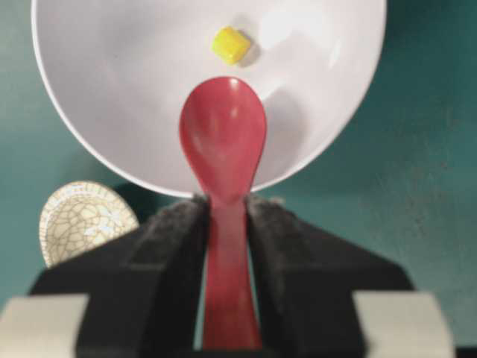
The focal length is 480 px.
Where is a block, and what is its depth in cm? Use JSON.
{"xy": [230, 45], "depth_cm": 24.3}
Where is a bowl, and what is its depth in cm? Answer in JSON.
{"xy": [112, 111], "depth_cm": 24.1}
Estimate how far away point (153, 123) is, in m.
0.251
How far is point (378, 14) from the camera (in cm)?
19.7
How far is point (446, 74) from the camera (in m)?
0.253
